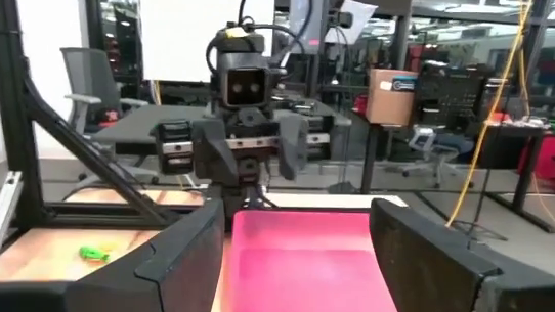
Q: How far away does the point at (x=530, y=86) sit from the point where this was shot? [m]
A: 3.89
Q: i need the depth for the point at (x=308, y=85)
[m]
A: 1.42
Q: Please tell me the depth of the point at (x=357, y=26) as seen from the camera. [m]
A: 2.94
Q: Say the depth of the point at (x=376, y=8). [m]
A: 3.13
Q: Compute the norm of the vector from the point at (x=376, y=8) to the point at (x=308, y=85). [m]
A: 2.18
